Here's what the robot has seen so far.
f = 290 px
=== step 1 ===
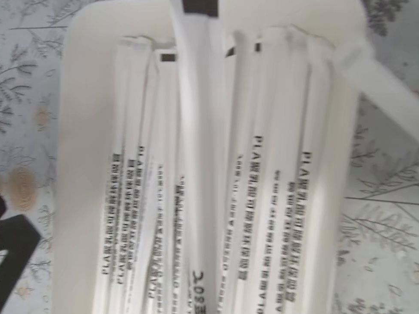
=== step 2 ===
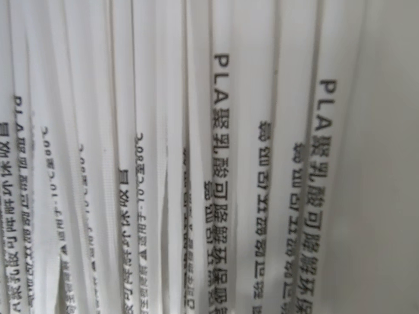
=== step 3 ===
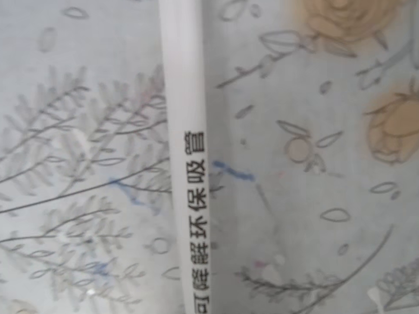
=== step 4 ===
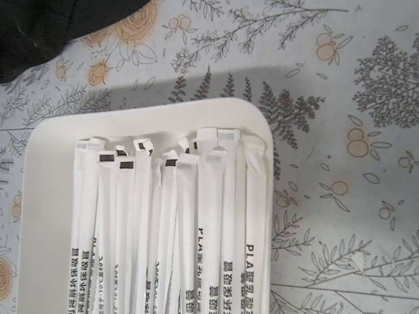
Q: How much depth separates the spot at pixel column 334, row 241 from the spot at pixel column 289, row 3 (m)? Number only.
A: 0.030
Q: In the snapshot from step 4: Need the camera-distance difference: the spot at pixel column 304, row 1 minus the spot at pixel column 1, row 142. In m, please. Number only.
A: -0.095
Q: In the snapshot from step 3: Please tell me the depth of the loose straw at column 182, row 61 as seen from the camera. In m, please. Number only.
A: 0.091
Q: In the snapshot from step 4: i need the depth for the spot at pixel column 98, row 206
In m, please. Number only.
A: 0.227
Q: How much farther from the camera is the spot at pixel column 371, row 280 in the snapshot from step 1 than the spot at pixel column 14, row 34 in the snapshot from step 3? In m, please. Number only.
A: 0.076
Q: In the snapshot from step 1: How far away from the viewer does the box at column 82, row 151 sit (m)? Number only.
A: 0.217
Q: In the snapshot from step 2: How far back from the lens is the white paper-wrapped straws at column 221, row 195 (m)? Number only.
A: 0.104
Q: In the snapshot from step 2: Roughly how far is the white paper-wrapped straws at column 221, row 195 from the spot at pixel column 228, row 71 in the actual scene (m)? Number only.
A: 0.040
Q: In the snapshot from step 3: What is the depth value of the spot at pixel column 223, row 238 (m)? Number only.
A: 0.097
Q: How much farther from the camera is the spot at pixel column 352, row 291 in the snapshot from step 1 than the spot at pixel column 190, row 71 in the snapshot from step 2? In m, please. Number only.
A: 0.075
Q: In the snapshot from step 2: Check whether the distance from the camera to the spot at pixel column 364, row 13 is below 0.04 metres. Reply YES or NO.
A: NO.
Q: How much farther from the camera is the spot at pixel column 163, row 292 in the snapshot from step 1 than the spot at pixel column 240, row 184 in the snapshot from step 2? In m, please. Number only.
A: 0.100
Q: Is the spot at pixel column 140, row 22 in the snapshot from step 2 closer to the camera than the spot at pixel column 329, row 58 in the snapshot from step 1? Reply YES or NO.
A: YES.
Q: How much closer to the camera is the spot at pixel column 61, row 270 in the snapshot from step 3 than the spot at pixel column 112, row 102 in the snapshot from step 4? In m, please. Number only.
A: 0.143
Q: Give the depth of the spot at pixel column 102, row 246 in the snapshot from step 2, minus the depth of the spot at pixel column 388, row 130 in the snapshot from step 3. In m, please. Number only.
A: 0.025
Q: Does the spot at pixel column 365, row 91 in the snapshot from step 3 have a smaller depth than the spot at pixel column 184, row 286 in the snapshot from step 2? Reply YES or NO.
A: YES.
